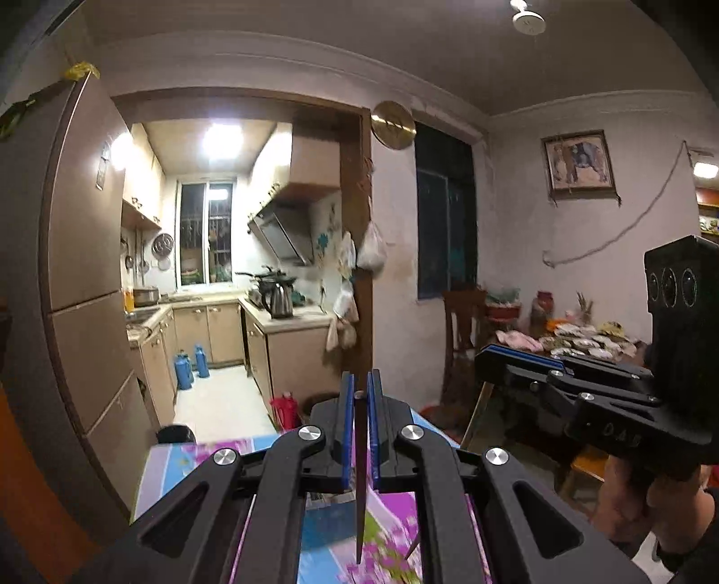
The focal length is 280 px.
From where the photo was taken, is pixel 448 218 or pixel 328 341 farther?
pixel 448 218

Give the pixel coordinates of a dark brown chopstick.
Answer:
(361,485)

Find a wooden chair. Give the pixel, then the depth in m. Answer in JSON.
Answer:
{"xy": [463, 333], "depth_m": 2.031}

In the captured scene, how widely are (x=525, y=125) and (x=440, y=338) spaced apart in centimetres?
199.7

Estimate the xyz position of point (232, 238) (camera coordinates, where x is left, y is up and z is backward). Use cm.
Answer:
(163.1, 86.7, -323.5)

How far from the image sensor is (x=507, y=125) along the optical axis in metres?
1.836

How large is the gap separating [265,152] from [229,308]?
1660 mm

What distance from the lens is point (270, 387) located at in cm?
172.7

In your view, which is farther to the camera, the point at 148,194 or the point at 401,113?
the point at 148,194

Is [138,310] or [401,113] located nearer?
[401,113]

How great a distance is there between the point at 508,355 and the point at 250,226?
347.5 cm

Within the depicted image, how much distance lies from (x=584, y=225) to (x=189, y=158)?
3.684 metres

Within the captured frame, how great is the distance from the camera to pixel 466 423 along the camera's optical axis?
1687 millimetres

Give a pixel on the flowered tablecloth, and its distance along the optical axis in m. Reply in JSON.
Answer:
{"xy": [396, 539], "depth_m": 0.348}

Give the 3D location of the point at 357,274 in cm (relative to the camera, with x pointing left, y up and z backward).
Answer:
(0.4, 18.5, -163.3)

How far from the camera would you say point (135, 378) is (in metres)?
0.911

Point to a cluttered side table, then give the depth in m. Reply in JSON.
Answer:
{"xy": [584, 342], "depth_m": 1.067}

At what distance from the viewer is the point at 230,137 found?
6.483 ft

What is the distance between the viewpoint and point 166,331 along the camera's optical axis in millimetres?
2043

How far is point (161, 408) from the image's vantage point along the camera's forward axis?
56.63 inches

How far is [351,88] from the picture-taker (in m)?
1.339
